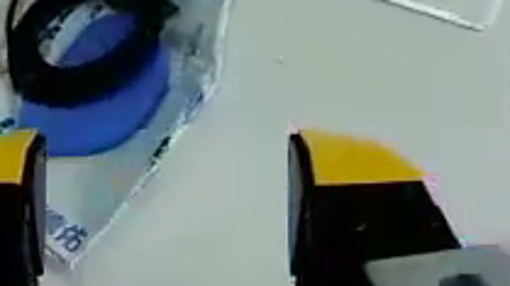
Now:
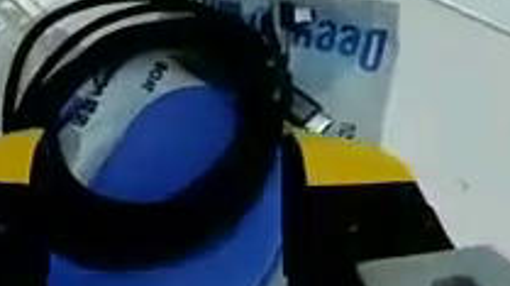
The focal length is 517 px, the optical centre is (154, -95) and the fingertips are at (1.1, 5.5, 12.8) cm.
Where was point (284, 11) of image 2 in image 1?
out of view
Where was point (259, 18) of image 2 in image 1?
out of view
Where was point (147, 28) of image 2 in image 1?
out of view
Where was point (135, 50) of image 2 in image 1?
out of view
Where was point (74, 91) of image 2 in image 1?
[46, 21]
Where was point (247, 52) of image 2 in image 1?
out of view
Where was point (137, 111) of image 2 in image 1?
[83, 28]
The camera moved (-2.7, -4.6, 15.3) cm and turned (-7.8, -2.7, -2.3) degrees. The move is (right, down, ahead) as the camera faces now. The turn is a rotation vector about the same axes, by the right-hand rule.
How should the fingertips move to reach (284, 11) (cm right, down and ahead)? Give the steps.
Same point in image 1: out of view, so can't triangulate
Depth ~ 19.3 cm
Right of the camera ~ 5.0 cm
Down from the camera ~ 4.1 cm
From the fingertips = (right, down, depth) - fingertips = (5.0, 4.1, 19.3) - (1.1, 5.5, 12.8) = (3.9, -1.4, 6.5) cm
Would the fingertips close on that exact spot? no
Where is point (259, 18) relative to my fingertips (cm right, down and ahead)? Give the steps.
Same point in image 1: out of view, so can't triangulate
Depth ~ 19.7 cm
Right of the camera = (x - centre x) * depth / focal length = (259 - 154) * 19.7 / 517 = 4.0 cm
Down from the camera = (y - centre y) * depth / focal length = (18 - (-95)) * 19.7 / 517 = 4.3 cm
From the fingertips = (right, down, depth) - fingertips = (4.0, 4.3, 19.7) - (1.1, 5.5, 12.8) = (2.9, -1.2, 6.9) cm
Would the fingertips close on that exact spot? no
